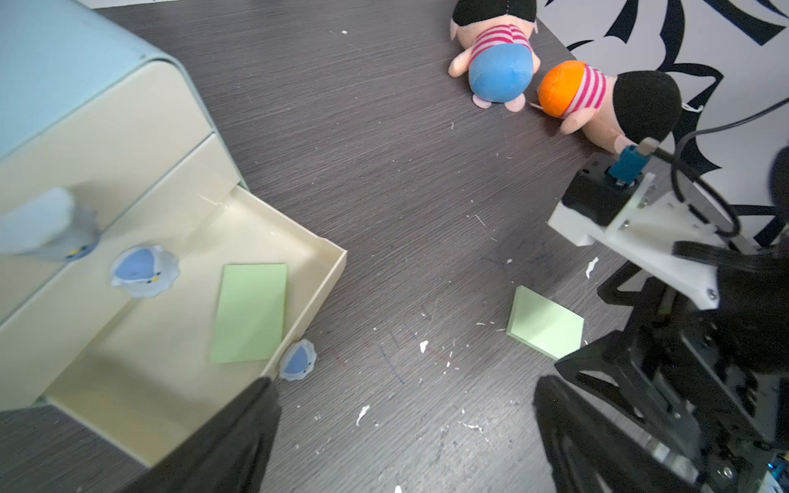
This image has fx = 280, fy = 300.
How big is the sideways gap from the hand to the bottom drawer located at (144,387), and which way? (in millimetres) Answer: Approximately 198 mm to the left.
Compared with the jaws, is the light green sticky note located at (543,324) on the left or the right? Answer: Confirmed: right.
what correction lines the end effector up with the top drawer located at (105,153)? horizontal and vertical
(in millimetres) Answer: Go 139 mm to the left and 63 mm up.
How far to go forward till I'm level with the bottom drawer located at (144,387)? (in millimetres) Answer: 78 mm more.
What is the remaining forward travel for the fingers to reach the top drawer located at (105,153)? (in millimetres) Answer: The top drawer located at (105,153) is 69 mm ahead.
How much distance separates the camera from the light green sticky note located at (543,324)? (in millimetres) Answer: Depth: 296 mm.
